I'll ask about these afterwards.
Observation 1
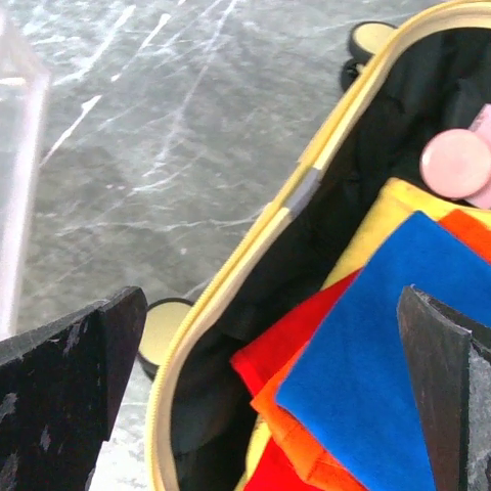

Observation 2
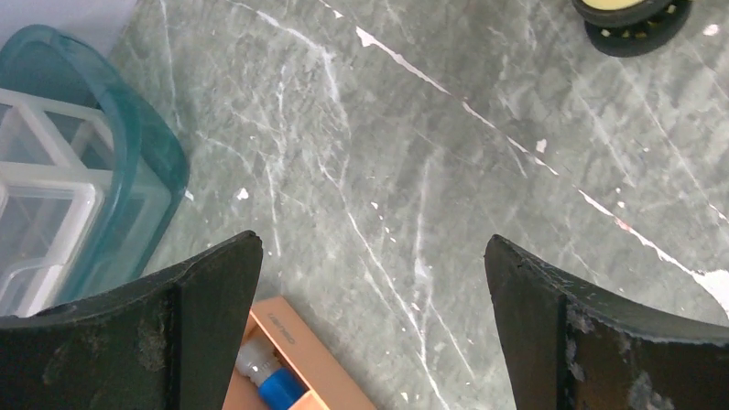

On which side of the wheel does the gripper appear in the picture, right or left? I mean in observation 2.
Left.

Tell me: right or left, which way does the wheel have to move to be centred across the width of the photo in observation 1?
Right.

